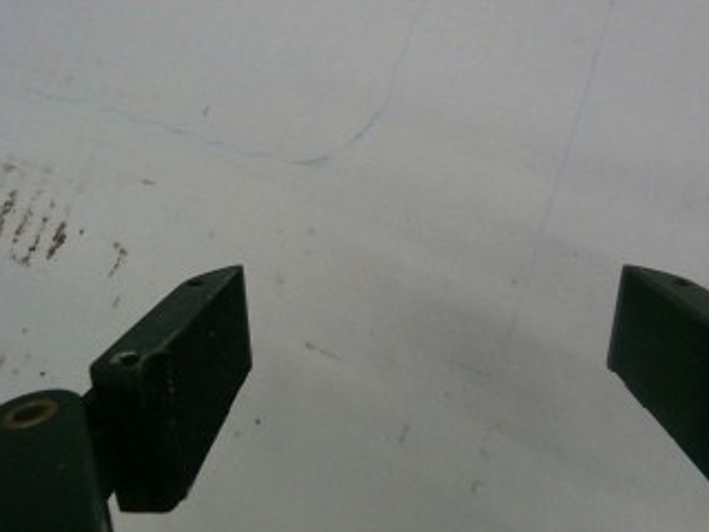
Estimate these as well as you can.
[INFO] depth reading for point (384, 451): 0.159 meters.
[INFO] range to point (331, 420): 0.166 meters.
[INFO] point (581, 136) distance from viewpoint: 0.166 meters.
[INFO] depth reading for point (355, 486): 0.158 meters.
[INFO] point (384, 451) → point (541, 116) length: 0.130 meters.
